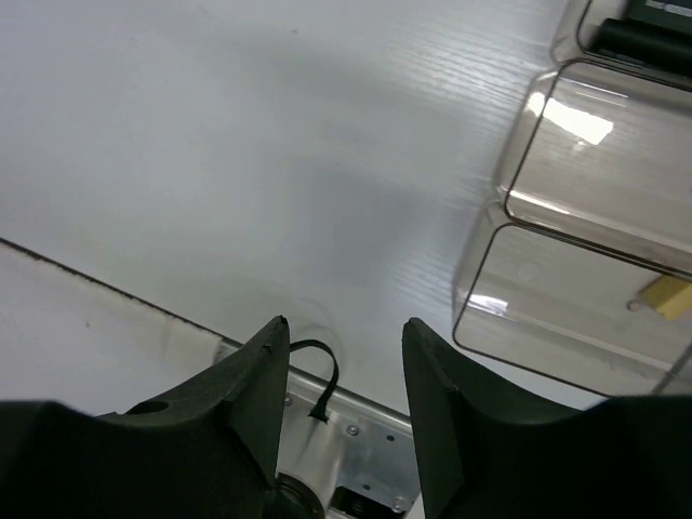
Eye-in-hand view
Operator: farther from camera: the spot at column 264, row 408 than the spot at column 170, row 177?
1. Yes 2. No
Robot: 2
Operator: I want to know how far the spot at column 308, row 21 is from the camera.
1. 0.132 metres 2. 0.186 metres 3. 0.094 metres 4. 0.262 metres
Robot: 4
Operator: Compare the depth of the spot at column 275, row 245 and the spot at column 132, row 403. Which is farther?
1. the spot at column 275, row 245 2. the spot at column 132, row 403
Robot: 2
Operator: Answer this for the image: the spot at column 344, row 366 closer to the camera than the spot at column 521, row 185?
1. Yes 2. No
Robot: 2
